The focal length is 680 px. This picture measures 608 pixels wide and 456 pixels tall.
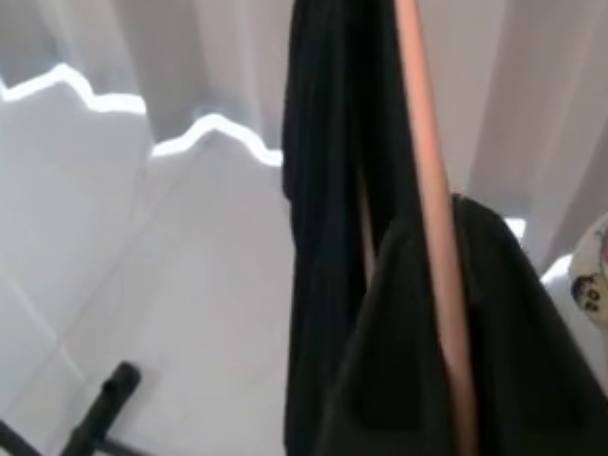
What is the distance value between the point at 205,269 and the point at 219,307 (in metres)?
0.09

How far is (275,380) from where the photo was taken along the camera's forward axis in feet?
3.82

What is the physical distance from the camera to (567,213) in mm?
1122

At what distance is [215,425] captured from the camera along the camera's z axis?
3.710 feet

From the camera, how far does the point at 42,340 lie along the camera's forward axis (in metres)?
1.23

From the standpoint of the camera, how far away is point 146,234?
52.66 inches

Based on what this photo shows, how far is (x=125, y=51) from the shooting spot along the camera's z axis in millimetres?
1279

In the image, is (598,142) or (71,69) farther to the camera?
(71,69)

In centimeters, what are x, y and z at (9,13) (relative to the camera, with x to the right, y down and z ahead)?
(-58.3, -42.8, 142.4)

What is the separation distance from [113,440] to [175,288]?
0.29 m

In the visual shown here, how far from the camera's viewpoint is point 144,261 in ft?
4.29

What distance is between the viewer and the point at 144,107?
58.91 inches

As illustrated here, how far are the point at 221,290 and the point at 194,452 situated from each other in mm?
295

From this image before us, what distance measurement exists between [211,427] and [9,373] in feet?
1.18

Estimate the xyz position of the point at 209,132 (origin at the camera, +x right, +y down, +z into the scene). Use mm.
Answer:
(-195, -202, 1460)

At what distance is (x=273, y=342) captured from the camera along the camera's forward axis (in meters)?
1.21

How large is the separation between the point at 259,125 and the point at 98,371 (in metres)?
0.57

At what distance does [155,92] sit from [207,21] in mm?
195

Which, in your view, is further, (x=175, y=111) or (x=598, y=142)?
(x=175, y=111)

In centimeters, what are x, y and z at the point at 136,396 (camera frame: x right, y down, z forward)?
(-27.7, 28.3, 116.5)

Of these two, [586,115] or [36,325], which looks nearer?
[586,115]
